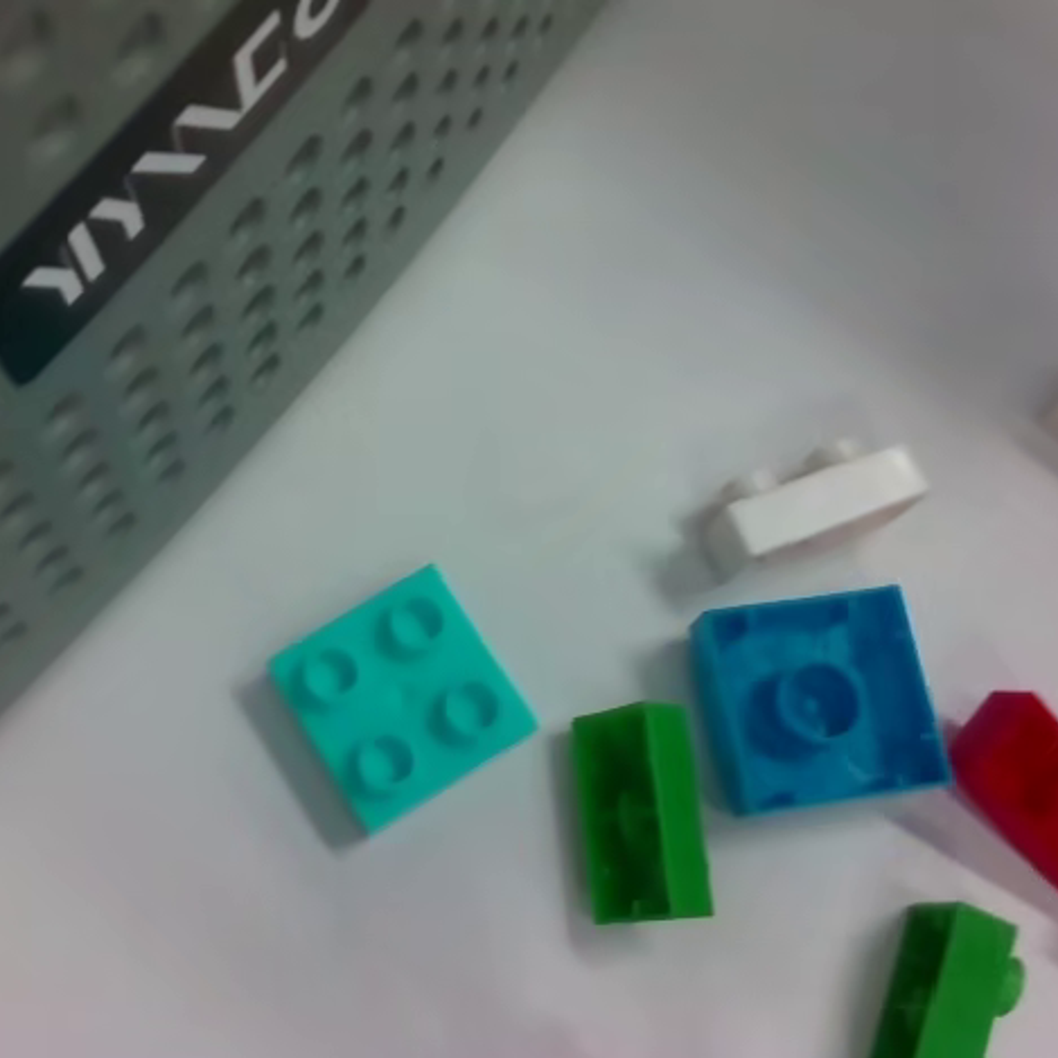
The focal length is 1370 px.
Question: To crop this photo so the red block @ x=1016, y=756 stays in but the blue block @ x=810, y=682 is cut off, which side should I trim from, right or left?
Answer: left

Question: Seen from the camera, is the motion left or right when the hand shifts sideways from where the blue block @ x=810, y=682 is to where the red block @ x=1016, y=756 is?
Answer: right

